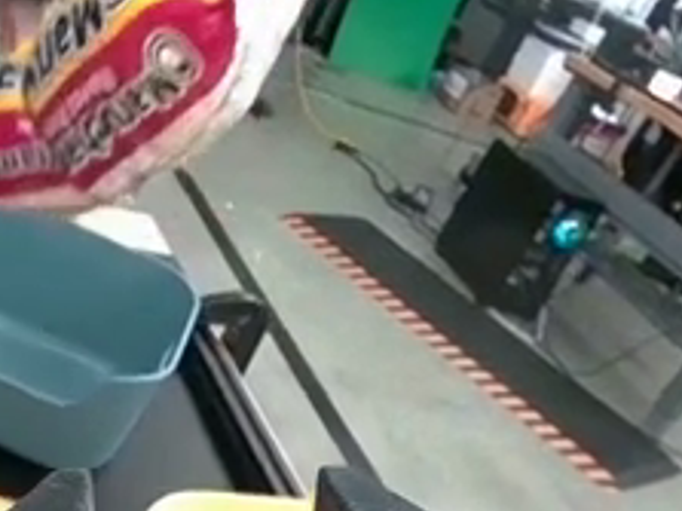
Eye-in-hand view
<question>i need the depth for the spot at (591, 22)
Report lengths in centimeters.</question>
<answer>It's 440.7cm away.</answer>
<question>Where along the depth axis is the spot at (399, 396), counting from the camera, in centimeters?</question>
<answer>Roughly 271.2cm from the viewpoint.</answer>
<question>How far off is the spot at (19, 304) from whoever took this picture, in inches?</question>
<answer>23.5in, roughly.</answer>
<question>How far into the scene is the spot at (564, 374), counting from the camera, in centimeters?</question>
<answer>Around 335.6cm.</answer>
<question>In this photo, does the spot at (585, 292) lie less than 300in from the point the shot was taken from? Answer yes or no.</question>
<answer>Yes.</answer>
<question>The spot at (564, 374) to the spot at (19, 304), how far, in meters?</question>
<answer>That's roughly 2.921m.</answer>
